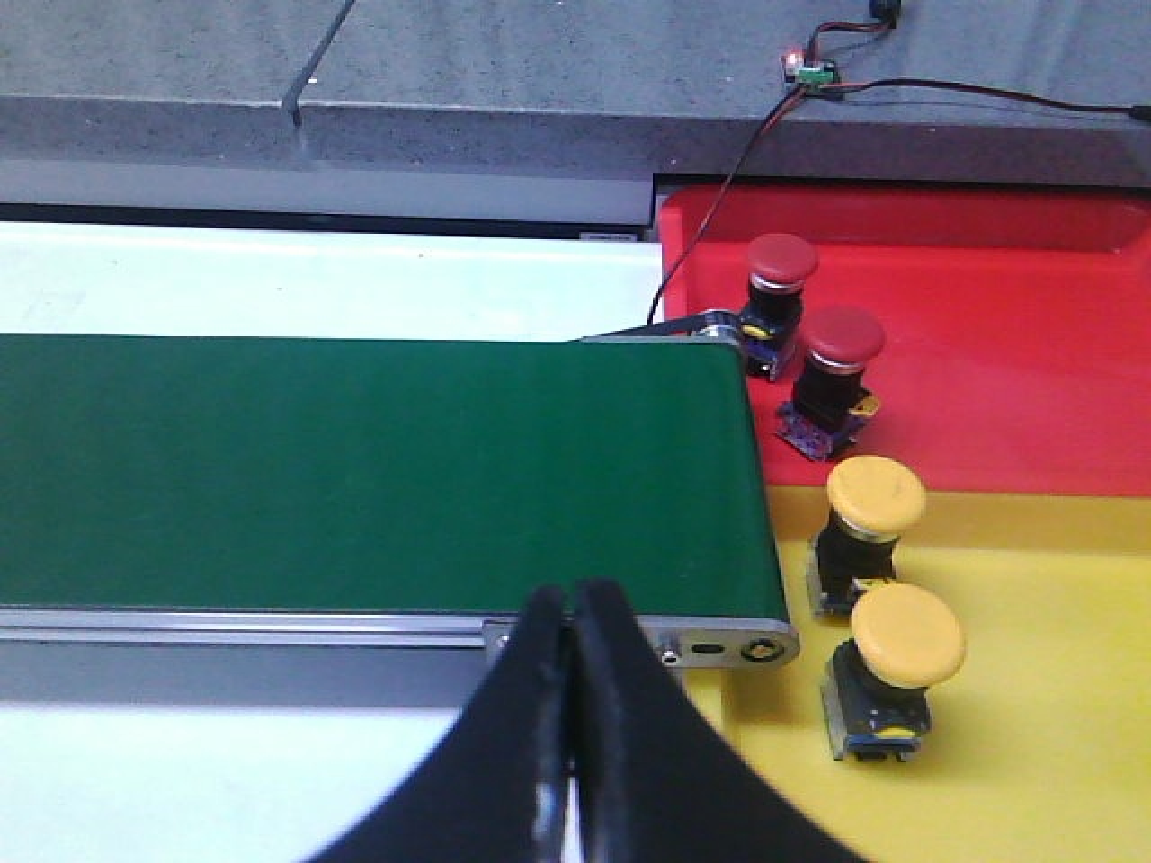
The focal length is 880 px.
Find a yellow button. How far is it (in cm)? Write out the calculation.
Position in the image: (905, 630)
Endpoints: (884, 587), (932, 683)
Apparent size = √((932 − 884)² + (683 − 587)²) = 107 px
Physical size ≈ 3.5 cm
Depth = focal length × physical size / apparent size = 880 × 3.5 / 107 = 28.8 cm
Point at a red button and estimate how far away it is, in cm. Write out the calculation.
Position in the image: (781, 259)
Endpoints: (749, 258), (817, 258)
Apparent size = 817 − 749 = 68 px
Physical size ≈ 3.4 cm
Depth = focal length × physical size / apparent size = 880 × 3.4 / 68 = 44.0 cm
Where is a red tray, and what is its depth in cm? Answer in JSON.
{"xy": [1009, 297], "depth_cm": 55.1}
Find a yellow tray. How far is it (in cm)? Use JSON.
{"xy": [1033, 765], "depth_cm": 34.9}
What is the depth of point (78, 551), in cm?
33.8
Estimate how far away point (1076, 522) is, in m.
0.409
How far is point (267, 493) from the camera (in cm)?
35.7
